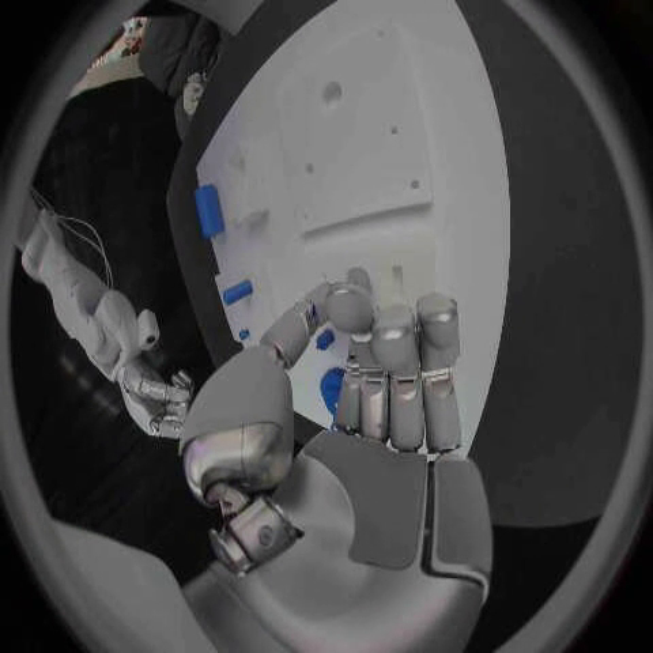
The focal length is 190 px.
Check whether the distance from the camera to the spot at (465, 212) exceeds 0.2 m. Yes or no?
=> No
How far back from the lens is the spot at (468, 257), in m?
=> Around 0.099 m.
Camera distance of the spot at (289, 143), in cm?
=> That's 13.3 cm.
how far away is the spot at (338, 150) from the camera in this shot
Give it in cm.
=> Depth: 11.3 cm.
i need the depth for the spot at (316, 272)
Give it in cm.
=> The spot at (316, 272) sits about 17.4 cm away.
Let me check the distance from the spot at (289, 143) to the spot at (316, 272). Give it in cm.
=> Somewhere around 10.1 cm.
